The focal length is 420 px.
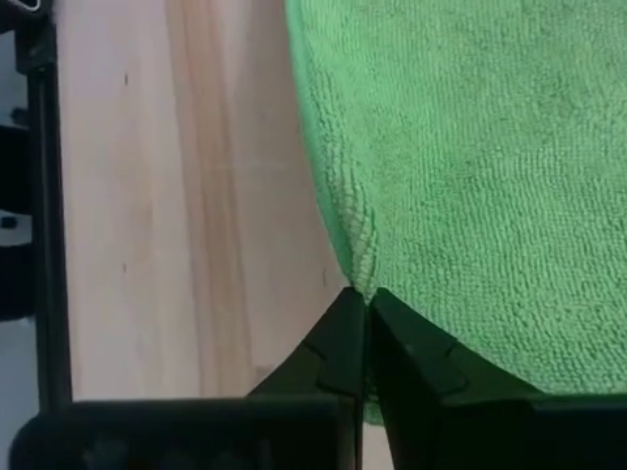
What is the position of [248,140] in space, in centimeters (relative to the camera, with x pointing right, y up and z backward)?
(-2.8, 4.1, -18.7)

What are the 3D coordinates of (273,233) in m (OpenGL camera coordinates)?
(-0.016, 0.001, -0.180)

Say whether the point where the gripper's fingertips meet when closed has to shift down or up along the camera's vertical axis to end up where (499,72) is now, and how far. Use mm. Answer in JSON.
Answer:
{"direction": "up", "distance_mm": 78}

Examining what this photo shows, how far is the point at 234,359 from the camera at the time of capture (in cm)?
18.1

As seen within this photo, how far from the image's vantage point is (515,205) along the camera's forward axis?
144 mm

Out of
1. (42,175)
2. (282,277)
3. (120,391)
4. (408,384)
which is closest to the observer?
(408,384)

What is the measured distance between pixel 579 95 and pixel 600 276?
6.4cm

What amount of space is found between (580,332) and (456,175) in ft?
0.22

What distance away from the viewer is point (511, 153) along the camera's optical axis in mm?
148

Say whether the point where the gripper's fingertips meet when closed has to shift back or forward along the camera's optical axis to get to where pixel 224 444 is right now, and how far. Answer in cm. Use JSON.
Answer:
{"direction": "back", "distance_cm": 7.3}

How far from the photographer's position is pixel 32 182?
0.22m

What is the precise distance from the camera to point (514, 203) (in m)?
0.14

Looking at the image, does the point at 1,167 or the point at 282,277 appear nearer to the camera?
the point at 282,277

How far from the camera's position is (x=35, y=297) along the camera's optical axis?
21.6 centimetres

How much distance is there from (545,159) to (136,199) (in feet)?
0.57

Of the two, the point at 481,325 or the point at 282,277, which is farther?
the point at 282,277

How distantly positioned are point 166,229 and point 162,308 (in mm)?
36

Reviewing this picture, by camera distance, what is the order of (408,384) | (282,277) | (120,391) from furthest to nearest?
1. (120,391)
2. (282,277)
3. (408,384)

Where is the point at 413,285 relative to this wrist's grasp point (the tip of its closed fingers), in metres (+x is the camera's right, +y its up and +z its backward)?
(0.017, 0.001, -0.031)

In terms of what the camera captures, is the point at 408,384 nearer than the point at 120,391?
Yes

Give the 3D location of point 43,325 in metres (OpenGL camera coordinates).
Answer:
(-0.132, -0.045, -0.214)

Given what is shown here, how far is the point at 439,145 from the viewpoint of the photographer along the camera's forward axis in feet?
0.50

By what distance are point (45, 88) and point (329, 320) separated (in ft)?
0.73

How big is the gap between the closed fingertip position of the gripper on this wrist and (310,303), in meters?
0.07

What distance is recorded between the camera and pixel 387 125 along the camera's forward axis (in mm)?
150

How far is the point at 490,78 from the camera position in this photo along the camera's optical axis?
0.15 m

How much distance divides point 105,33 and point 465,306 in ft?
0.70
